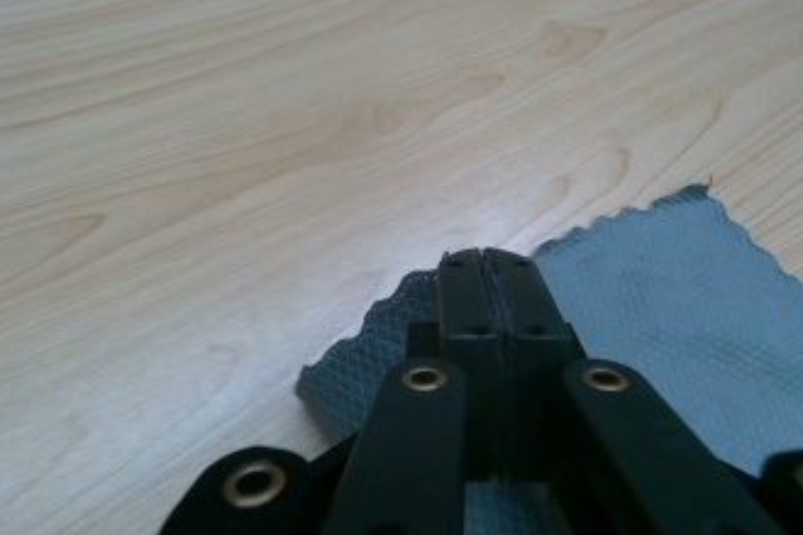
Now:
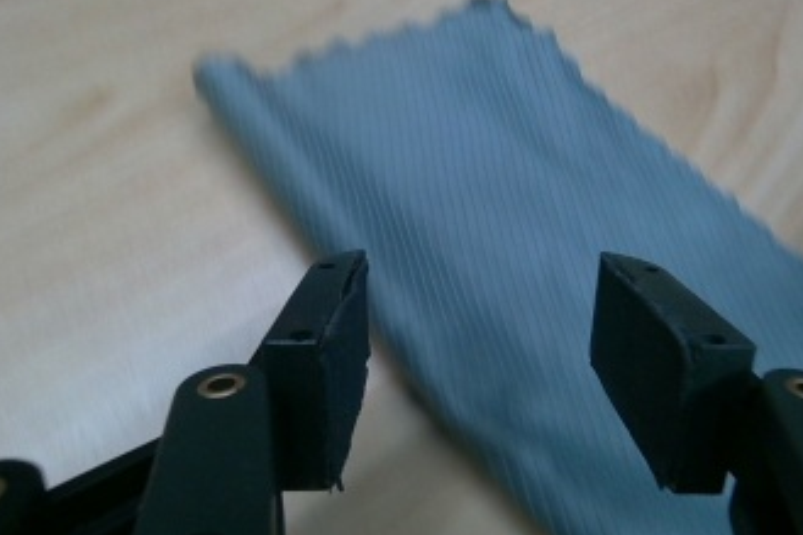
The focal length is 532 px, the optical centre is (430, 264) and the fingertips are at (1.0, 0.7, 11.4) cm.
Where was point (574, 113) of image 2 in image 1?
[782, 312]
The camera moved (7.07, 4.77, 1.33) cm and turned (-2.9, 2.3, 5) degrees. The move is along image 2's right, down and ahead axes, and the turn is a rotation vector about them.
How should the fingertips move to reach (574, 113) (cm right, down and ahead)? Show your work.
In image 1: (782, 312)
Lens distortion: small
Corrected for the turn = (782, 312) rotated by (2.9, -2.3, -5) degrees = (753, 255)
Disparity in x = 753 − 574 = 179 px
Pixels from centre = 753 − 430 = 323 px
Depth = (focal length × move right − pixels from centre × move ahead) / disparity = (532 × 7.07 − 323 × 1.33) / 179 = (3761.24 − 429.59) / 179 = 3331.65 / 179 = 18.6 cm
Right of the camera = (x − centre x) × depth / focal length = (574 − 430) × 18.6 / 532 = 5.0 cm
Down from the camera = (y − centre y) × depth / focal length = (113 − 264) × 18.6 / 532 = -5.3 cm
From the fingertips = (right, down, depth) − fingertips = (5.0, -5.3, 18.6) − (1.0, 0.7, 11.4) = (4.0, -6.0, 7.2) cm
Between the fingers? no
